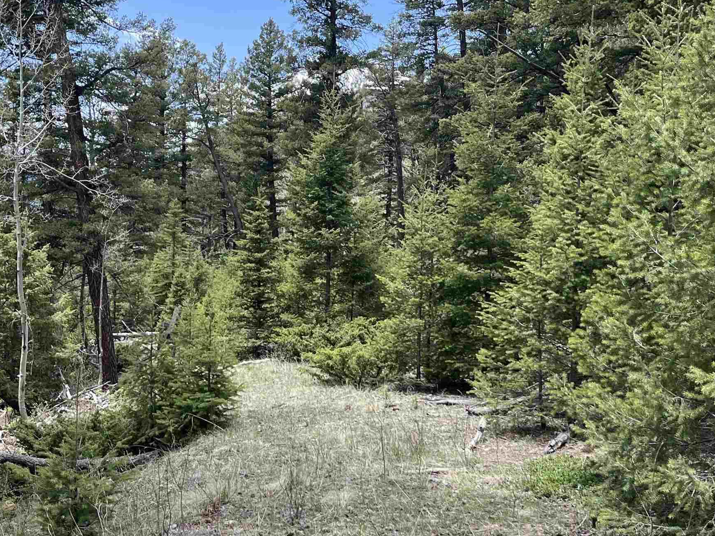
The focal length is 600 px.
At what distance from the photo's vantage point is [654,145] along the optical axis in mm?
5586

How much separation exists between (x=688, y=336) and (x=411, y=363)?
36.0 feet

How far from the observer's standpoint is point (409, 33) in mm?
29463

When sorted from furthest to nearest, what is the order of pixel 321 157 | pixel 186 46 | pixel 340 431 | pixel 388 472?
pixel 186 46 → pixel 321 157 → pixel 340 431 → pixel 388 472

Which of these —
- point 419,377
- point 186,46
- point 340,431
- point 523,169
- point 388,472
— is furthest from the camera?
point 186,46

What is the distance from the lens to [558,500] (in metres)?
7.41

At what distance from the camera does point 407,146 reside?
124ft

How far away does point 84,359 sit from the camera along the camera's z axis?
52.4 feet

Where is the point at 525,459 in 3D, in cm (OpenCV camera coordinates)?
(262, 301, 919)

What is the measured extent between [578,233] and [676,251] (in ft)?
14.4

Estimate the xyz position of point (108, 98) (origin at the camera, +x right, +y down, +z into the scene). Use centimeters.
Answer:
(-699, -474, 1694)

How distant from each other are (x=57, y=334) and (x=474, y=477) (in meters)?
11.3

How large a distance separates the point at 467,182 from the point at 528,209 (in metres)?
3.71

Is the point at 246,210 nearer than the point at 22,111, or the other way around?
the point at 22,111

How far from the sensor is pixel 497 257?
1425 centimetres

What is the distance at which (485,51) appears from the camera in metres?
26.3

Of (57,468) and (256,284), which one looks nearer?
(57,468)

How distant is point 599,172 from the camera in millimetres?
10106

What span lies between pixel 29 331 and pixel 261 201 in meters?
12.3

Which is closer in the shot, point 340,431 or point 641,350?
point 641,350

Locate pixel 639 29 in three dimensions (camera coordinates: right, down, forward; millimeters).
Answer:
(5610, -4711, 12170)

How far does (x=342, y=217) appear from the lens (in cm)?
1928

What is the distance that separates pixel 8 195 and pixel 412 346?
10.5m
